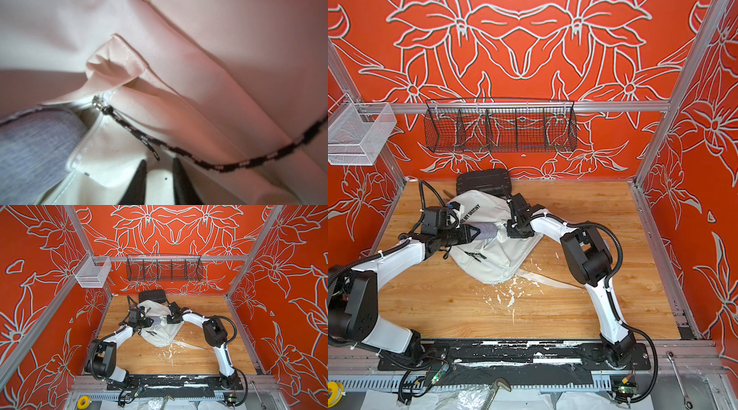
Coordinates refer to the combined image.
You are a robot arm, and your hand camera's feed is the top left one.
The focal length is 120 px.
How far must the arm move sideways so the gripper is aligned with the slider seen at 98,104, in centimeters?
4.5 centimeters left
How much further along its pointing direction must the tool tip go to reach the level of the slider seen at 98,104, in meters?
approx. 0.014 meters
